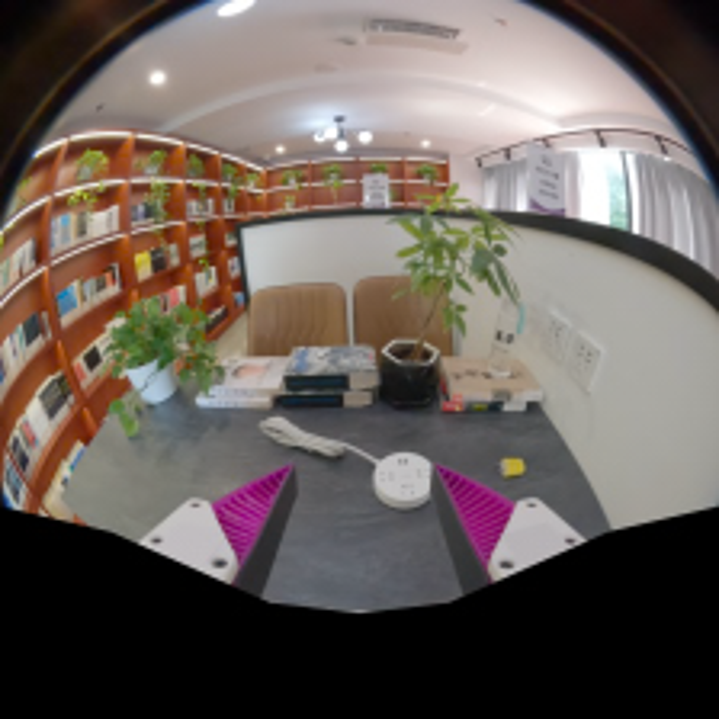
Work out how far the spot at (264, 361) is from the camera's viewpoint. ~0.73 metres
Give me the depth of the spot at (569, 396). ~0.47 metres
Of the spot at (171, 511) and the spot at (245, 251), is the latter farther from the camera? yes
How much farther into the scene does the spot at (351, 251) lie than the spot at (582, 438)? ~1.13 metres
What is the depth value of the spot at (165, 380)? ~0.65 metres
